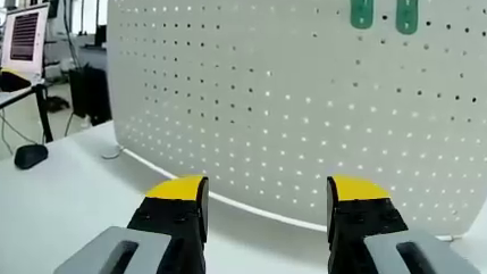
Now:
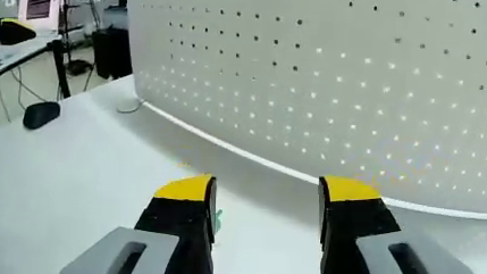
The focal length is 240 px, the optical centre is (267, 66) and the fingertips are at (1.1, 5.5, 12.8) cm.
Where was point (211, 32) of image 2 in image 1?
[184, 79]
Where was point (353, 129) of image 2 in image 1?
[321, 162]
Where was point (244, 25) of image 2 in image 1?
[212, 73]
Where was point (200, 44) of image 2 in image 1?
[173, 90]
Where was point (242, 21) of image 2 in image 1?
[210, 69]
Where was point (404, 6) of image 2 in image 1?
[337, 73]
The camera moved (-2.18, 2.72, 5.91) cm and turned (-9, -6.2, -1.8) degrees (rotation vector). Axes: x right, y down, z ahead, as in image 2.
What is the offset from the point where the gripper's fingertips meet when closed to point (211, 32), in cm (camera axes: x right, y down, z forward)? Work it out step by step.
In image 1: (184, 79)
Lens distortion: small
Without the rotation = (184, 79) rotated by (9, 6.2, 1.8) degrees = (212, 39)
Disparity in y = 39 - 32 = 7 px, too small to triangulate
Depth by eye ≈ 30.8 cm
Right of the camera ≈ -7.3 cm
Down from the camera ≈ -4.5 cm
Offset = (right, down, depth) - fingertips = (-7.3, -4.5, 30.8) - (1.1, 5.5, 12.8) = (-8.4, -10.0, 18.0) cm
Between the fingers? no
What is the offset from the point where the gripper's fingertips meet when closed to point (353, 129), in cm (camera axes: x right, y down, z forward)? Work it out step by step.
In image 1: (321, 162)
Lens distortion: too large to triangulate
Depth by eye ≈ 24.9 cm
Right of the camera ≈ 9.6 cm
Down from the camera ≈ 6.9 cm
Offset = (right, down, depth) - fingertips = (9.6, 6.9, 24.9) - (1.1, 5.5, 12.8) = (8.5, 1.4, 12.1) cm
Between the fingers? no
